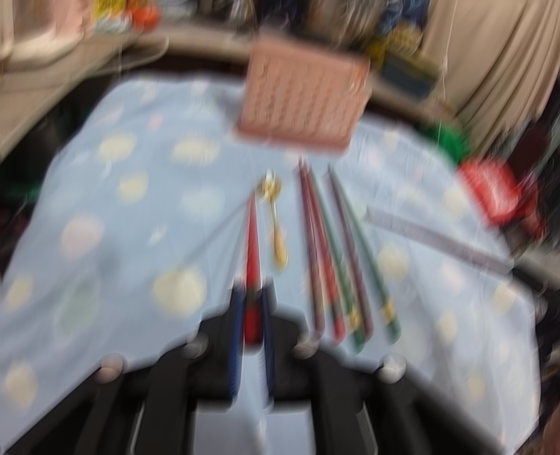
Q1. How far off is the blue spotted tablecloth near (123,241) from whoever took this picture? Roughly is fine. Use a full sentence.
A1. The blue spotted tablecloth near (123,241) has a depth from the camera of 23 cm.

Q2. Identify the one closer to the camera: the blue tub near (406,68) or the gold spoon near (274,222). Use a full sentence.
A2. Between the blue tub near (406,68) and the gold spoon near (274,222), the one more in the foreground is the gold spoon.

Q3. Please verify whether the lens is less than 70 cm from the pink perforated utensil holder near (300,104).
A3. Yes

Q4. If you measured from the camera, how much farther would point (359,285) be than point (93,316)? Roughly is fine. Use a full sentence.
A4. The camera's distance to point (359,285) is greater than its distance to point (93,316) by 10 cm.

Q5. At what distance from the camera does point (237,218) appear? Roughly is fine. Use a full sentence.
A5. Point (237,218) sits 29 cm from the camera.

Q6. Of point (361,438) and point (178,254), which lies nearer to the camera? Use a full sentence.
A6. Between point (361,438) and point (178,254), the one closer to the camera is point (361,438).

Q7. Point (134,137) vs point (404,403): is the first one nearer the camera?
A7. No

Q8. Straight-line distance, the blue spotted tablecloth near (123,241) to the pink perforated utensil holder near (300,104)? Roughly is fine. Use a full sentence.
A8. The pink perforated utensil holder near (300,104) lies at a distance from the blue spotted tablecloth near (123,241) of about 29 cm.

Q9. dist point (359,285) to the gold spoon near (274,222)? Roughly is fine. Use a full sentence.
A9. Taking depth into account, point (359,285) and the gold spoon near (274,222) are 11 cm apart.

